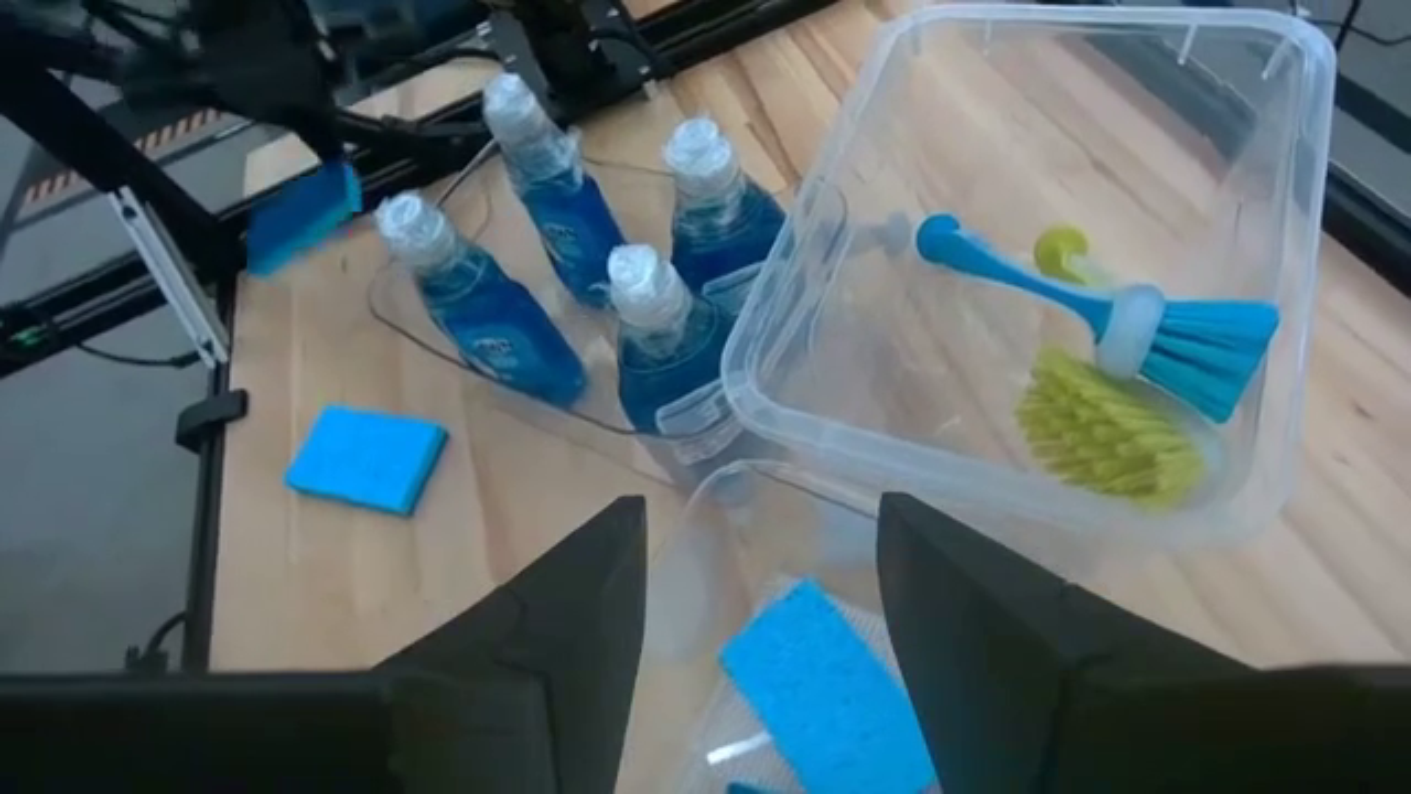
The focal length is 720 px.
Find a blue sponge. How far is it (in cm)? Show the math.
Location: (830, 704)
Edges: (776, 743), (885, 671)
Size in pixels = sqrt((885 - 776)^2 + (743 - 671)^2) = 131 px
Physical size: about 6.0 cm
Depth = focal length * physical size / size in pixels = 720 * 6.0 / 131 = 33.0 cm
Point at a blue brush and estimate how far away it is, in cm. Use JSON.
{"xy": [1193, 342], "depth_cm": 22.4}
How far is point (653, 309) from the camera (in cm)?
30.2
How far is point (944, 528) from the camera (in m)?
0.09
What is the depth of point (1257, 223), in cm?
27.1
